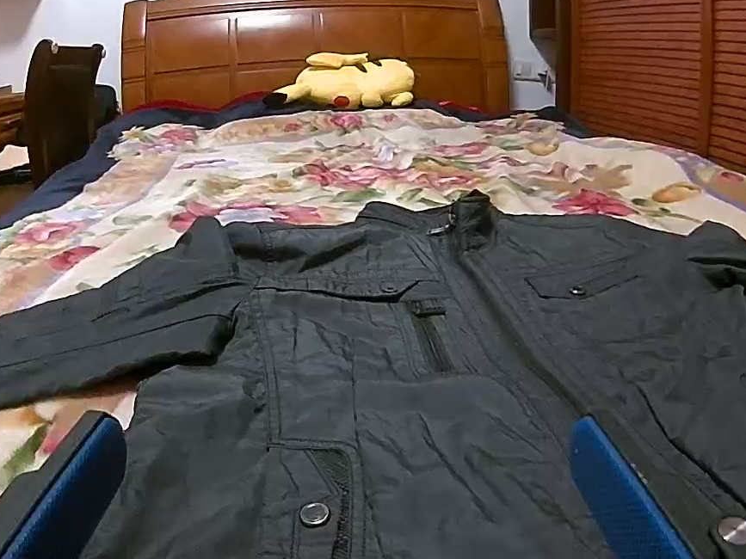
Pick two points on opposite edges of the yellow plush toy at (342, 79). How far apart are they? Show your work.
Physical size ≈ 35.6 cm
Edge pixels: (295, 78), (415, 82)
Size in pixels = sqrt((415 - 295)^2 + (82 - 78)^2) = 120 px
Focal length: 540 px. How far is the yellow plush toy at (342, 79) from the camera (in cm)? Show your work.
Distance from the camera = focal length * physical size / size in pixels = 540 * 35.6 / 120 = 160.2 cm
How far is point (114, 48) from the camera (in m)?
1.62
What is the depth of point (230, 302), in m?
0.38
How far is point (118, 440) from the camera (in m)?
0.11
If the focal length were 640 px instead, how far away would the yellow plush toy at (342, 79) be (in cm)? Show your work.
Distance from the camera = focal length * physical size / size in pixels = 640 * 35.6 / 120 = 189.9 cm
